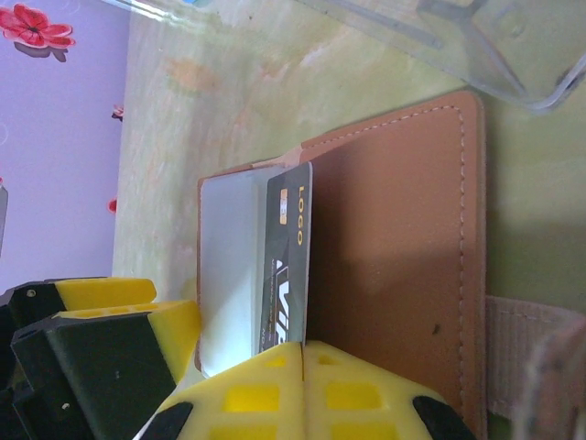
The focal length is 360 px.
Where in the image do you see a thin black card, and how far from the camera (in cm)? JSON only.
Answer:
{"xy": [288, 266], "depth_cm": 11.1}

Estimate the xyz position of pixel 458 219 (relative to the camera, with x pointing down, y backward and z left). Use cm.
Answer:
(0.0, -7.5, -3.4)

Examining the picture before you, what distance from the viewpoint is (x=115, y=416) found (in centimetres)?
14.0

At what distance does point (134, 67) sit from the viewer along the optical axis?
0.530 meters

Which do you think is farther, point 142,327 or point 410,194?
point 142,327

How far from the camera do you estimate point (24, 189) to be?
22.28 inches

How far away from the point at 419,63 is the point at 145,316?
138 mm

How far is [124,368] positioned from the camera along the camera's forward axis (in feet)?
0.470

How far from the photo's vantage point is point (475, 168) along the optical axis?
0.239 feet

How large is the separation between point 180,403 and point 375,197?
0.066m

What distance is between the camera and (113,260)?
1.806 feet

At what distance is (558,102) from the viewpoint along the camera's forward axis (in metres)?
0.064

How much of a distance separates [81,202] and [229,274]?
568 millimetres

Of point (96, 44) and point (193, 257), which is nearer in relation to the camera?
point (193, 257)

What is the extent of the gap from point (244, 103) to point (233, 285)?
9.1 centimetres

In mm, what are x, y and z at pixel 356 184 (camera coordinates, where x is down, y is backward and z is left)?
(-10, -102, -18)

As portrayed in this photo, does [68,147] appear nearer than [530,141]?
No

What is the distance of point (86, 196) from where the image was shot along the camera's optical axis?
614 millimetres
